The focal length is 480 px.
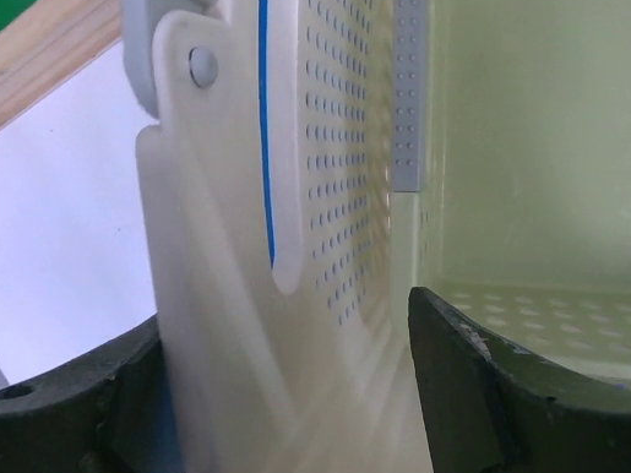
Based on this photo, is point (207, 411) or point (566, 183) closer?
point (207, 411)

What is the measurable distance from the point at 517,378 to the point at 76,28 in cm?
28.5

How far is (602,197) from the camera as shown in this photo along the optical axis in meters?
0.258

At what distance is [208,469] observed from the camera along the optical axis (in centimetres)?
9.3

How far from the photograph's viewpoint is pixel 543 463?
0.063m

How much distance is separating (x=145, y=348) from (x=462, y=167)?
0.219 metres

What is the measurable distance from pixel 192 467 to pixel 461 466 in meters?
0.055

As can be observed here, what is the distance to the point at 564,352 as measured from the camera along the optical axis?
211 mm

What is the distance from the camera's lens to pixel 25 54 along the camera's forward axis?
262mm

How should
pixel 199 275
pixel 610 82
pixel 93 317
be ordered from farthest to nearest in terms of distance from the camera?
pixel 93 317 → pixel 610 82 → pixel 199 275

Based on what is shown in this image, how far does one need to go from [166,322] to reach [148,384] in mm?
14

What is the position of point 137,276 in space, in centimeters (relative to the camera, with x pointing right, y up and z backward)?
(-12.1, -2.7, -32.4)

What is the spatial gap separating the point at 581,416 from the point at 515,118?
0.235m

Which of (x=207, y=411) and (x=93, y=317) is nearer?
(x=207, y=411)

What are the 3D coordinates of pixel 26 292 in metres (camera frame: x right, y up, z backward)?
(-0.211, -0.041, -0.346)

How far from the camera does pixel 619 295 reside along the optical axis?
25.9cm

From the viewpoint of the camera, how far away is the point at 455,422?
102 millimetres

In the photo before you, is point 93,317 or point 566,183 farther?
point 93,317

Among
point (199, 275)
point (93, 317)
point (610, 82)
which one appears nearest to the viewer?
point (199, 275)

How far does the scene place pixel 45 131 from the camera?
31.9 cm

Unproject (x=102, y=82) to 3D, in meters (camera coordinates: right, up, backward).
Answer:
(-0.136, 0.098, -0.303)

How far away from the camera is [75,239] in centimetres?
32.9

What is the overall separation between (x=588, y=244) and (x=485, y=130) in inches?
3.36
